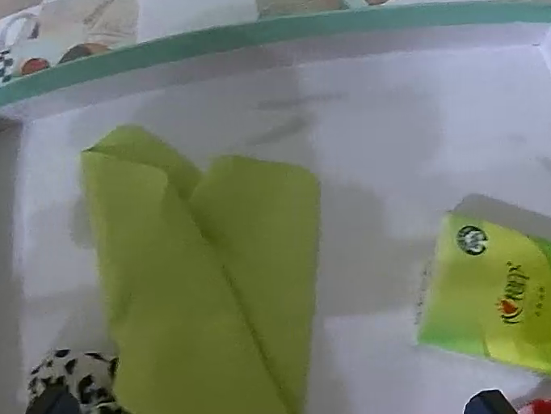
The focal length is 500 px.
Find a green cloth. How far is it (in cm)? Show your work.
Location: (207, 263)
Opposite edges: (119, 355), (308, 356)
Apparent size = √((308 - 119)² + (356 - 355)²) = 189 px
Actual size ≈ 6.9 cm
Distance from the camera = focal length × actual size / apparent size = 500 × 6.9 / 189 = 18.3 cm
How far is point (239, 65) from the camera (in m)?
0.210
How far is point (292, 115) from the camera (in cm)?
20.8
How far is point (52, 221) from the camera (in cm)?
20.4
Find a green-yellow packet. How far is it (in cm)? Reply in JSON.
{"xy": [507, 296], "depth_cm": 15.6}
